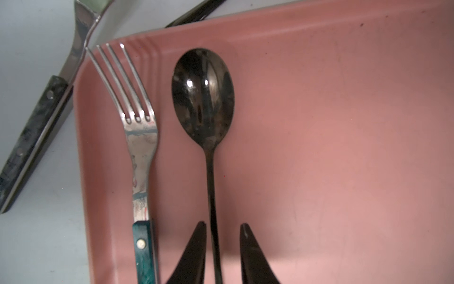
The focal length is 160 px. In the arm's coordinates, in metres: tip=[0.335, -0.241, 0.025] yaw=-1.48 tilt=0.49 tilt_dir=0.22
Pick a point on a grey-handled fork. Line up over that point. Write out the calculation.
Grey-handled fork: pixel (139, 124)
Spot straight below the gripper: (225, 219)
Error right in the picture ~ -0.058 m
Error up in the picture ~ 0.059 m
Picture right, in the arm's axes = (cos(yaw), sin(yaw)) = (cos(-1.48), sin(-1.48)) = (0.091, -0.996)
Picture up, in the arm's axes = (-sin(yaw), cos(yaw)) = (0.996, 0.091)
Move = error right * picture right + error up * picture up = -0.058 * (0.091, -0.996) + 0.059 * (0.996, 0.091) = (0.053, 0.063) m
Goal = tip + move = (0.335, -0.241) + (0.053, 0.063) = (0.388, -0.178) m
Distance to move = sqrt(0.053**2 + 0.063**2) = 0.082 m
Lined up to begin with (within 0.02 m)? 0.082 >= 0.02, so no
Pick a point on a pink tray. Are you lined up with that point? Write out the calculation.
Pink tray: pixel (334, 155)
Spot straight below the gripper: (225, 219)
Error right in the picture ~ 0.070 m
Error up in the picture ~ 0.040 m
Picture right, in the arm's axes = (cos(yaw), sin(yaw)) = (cos(-1.48), sin(-1.48)) = (0.091, -0.996)
Picture up, in the arm's axes = (-sin(yaw), cos(yaw)) = (0.996, 0.091)
Move = error right * picture right + error up * picture up = 0.070 * (0.091, -0.996) + 0.040 * (0.996, 0.091) = (0.046, -0.066) m
Goal = tip + move = (0.335, -0.241) + (0.046, -0.066) = (0.381, -0.307) m
Distance to move = sqrt(0.046**2 + (-0.066)**2) = 0.080 m
Lined up (within 0.02 m)? 0.080 >= 0.02, so no
